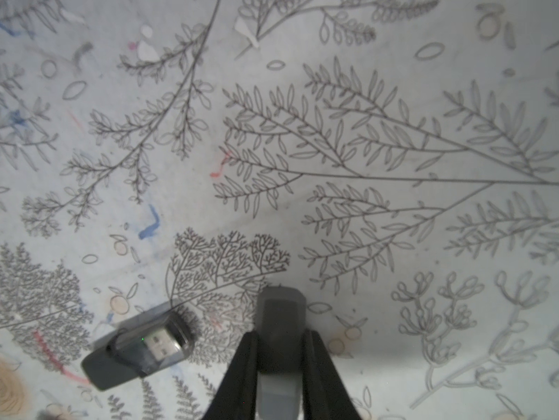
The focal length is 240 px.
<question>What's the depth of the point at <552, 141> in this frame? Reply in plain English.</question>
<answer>From where the picture was taken, the point at <552, 141> is about 2.9 in away.</answer>
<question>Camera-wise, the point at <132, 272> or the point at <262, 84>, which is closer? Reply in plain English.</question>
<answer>Looking at the point at <132, 272> and the point at <262, 84>, the camera sits closer to the point at <262, 84>.</answer>
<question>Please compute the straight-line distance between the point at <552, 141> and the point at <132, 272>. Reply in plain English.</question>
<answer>The distance of the point at <552, 141> from the point at <132, 272> is about 6.2 in.</answer>
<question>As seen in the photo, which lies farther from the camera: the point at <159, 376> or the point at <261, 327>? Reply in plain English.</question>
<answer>In terms of distance to the camera, between the point at <159, 376> and the point at <261, 327> the larger belongs to the point at <159, 376>.</answer>
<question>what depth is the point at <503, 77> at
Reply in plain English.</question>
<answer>The depth of the point at <503, 77> is 2.8 in.</answer>
